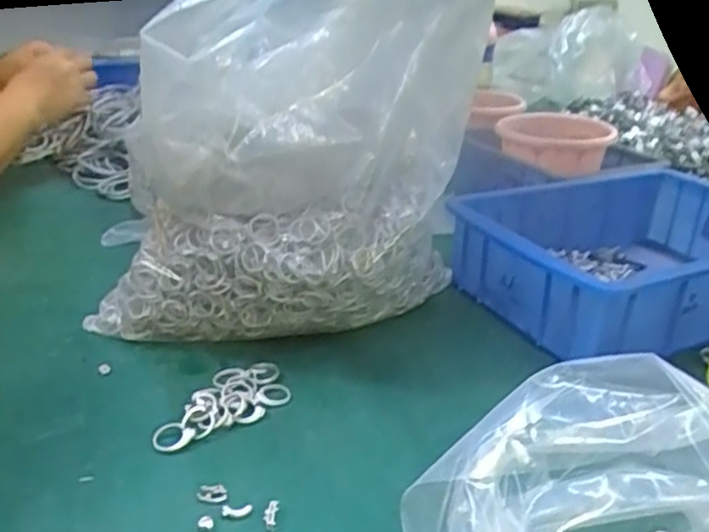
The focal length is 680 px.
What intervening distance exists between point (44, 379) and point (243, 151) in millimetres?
216

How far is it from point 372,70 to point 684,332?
0.317 metres

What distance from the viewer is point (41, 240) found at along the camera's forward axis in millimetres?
680

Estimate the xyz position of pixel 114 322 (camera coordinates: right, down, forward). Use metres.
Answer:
(-0.190, 0.045, 0.534)

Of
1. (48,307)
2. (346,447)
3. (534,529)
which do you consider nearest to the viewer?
(534,529)

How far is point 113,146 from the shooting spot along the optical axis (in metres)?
0.915

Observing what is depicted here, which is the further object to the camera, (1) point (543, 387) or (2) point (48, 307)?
(2) point (48, 307)

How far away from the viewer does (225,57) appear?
0.442 metres

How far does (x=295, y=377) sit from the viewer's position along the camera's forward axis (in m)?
0.498

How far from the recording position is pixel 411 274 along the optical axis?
20.76 inches

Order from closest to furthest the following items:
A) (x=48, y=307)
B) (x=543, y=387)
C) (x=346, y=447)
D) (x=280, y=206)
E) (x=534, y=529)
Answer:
(x=543, y=387) → (x=534, y=529) → (x=346, y=447) → (x=280, y=206) → (x=48, y=307)

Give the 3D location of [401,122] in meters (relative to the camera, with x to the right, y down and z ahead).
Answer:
(0.032, -0.099, 0.466)

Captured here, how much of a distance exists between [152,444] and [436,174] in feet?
0.869

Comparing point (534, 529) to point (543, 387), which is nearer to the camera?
point (543, 387)

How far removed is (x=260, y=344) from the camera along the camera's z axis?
525 mm

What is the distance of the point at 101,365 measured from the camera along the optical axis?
1.601 ft

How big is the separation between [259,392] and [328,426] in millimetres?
54

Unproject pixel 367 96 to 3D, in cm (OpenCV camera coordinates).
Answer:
(0.9, -11.9, 47.6)

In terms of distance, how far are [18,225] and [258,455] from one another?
454 millimetres

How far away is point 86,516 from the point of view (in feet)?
1.195

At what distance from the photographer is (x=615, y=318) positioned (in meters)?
0.486

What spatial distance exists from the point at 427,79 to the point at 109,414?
31.5 cm

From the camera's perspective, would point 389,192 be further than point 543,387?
Yes
